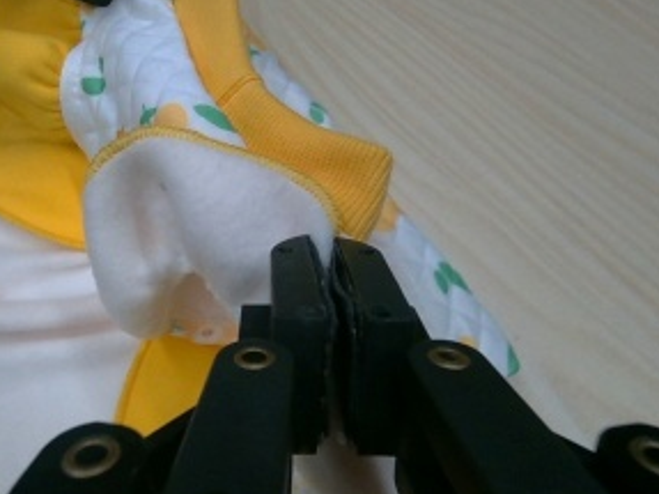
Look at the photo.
the point at (405,391) depth from viewpoint (cm): 7.2
which farther the point at (338,391) or the point at (164,338): point at (164,338)
nearer of the point at (159,251) and the point at (65,400): point at (159,251)
camera-to-point at (28,292) distance (cm): 17.0
depth reading for the point at (72,14) (cm): 16.9
the point at (159,251) → the point at (405,391) length (cm): 6.1
